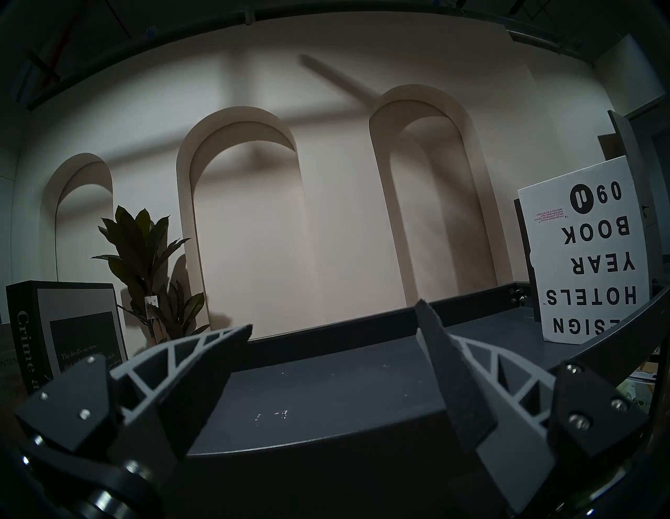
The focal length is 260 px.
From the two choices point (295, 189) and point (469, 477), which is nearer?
point (469, 477)

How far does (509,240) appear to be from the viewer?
5.354ft

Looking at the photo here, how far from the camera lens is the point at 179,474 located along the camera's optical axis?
0.441 feet

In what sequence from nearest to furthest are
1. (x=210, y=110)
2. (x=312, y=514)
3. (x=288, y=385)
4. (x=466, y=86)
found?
(x=312, y=514), (x=288, y=385), (x=210, y=110), (x=466, y=86)

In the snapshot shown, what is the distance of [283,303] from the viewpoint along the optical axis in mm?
1711

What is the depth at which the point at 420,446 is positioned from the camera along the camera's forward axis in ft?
0.477

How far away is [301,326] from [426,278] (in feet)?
3.047

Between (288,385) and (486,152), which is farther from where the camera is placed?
(486,152)

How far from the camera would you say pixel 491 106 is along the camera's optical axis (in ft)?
5.612

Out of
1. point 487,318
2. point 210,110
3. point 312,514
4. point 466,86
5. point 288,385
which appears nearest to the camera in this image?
point 312,514

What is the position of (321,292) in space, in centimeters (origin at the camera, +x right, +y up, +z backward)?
(-6.0, -19.2, -155.4)

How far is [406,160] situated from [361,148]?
1.369 feet

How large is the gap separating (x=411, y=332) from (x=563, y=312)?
0.873 feet

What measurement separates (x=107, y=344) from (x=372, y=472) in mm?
341

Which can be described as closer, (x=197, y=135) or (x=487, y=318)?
(x=487, y=318)

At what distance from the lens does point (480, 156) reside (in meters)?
1.701

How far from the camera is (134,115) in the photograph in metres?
1.550

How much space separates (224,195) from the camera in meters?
1.742

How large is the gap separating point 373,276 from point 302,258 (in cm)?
49.6

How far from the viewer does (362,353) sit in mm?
463

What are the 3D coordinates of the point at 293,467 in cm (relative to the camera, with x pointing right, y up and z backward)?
(-2.3, -12.5, -14.0)

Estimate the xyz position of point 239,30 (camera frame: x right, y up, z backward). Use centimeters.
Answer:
(-70.5, 176.2, -163.8)

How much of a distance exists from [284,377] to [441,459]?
0.314 meters
